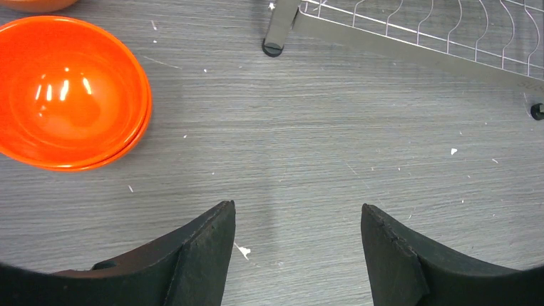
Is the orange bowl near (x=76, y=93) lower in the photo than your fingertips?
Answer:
no
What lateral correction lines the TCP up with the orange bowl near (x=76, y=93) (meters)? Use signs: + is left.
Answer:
0.176
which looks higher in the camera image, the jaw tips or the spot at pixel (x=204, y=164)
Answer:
the spot at pixel (x=204, y=164)
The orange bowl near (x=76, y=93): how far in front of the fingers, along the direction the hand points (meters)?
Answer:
0.122
